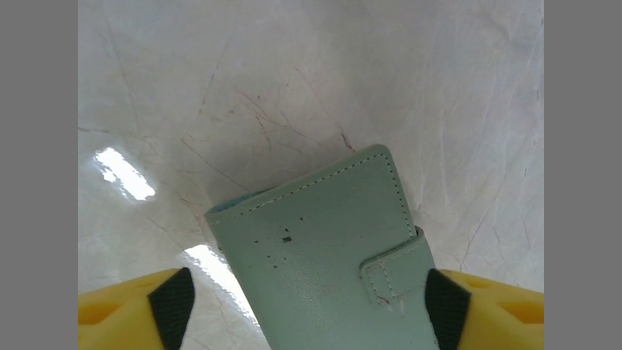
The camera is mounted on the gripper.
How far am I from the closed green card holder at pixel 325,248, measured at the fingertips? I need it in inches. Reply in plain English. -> My estimate: 0.8in.
